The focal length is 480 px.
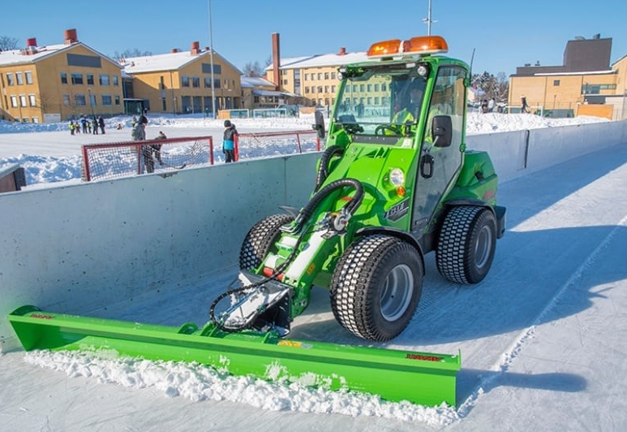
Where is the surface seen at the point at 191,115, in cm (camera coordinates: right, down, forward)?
(-1411, -1154, 5530)

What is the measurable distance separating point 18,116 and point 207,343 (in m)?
58.2

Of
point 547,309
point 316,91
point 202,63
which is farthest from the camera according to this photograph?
point 316,91

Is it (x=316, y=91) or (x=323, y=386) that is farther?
(x=316, y=91)

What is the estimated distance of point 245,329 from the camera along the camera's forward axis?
3.51 m

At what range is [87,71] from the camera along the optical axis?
53404mm

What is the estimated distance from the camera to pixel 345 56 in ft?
244

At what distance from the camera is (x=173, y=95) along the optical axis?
202ft

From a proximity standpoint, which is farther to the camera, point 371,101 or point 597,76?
point 597,76

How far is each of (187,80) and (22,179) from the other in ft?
199

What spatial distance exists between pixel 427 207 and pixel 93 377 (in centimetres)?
321

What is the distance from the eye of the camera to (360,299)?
3.58 metres

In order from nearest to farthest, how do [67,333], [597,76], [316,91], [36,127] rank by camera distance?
[67,333], [36,127], [597,76], [316,91]

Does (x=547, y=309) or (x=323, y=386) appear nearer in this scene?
(x=323, y=386)

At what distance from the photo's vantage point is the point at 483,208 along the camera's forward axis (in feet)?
16.6

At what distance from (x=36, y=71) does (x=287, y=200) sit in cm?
5330

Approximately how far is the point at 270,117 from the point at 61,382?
139 ft

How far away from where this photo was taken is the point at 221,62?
215ft

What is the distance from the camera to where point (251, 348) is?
3.24 metres

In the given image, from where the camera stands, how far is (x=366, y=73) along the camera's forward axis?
16.1 ft

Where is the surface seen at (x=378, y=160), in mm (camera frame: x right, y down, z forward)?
(599, -512, 4418)

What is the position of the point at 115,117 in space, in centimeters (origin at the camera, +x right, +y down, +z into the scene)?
(-2101, -1046, 5097)

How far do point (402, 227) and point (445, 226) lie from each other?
776 mm
